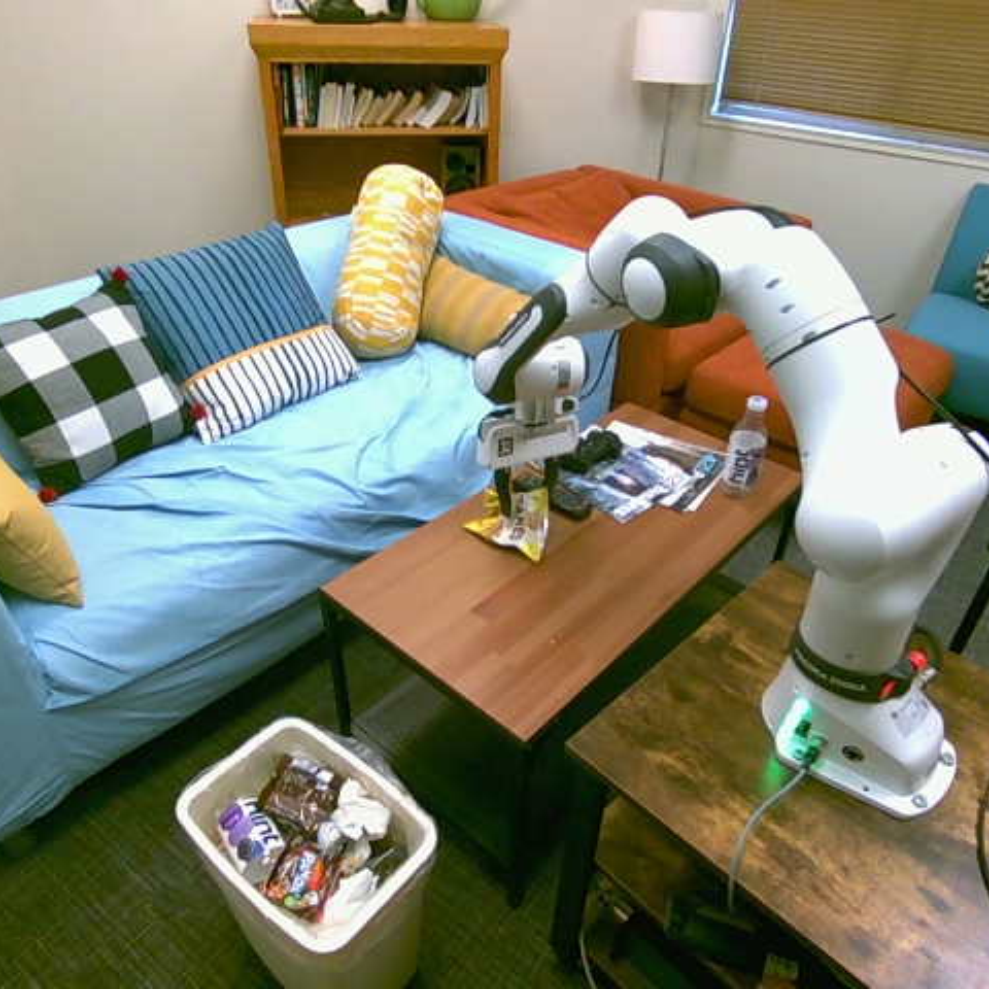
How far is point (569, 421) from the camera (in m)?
1.424
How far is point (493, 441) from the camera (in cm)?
134.2
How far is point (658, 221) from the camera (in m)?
0.949
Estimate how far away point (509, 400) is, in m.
1.228
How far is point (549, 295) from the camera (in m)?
1.081
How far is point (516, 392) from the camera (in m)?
1.218
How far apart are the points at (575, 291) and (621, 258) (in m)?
0.089
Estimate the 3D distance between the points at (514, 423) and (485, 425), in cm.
5.1
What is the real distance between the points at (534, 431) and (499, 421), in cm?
7.1
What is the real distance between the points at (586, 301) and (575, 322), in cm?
3.3
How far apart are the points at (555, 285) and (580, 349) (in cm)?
18.6
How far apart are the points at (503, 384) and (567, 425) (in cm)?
25.9
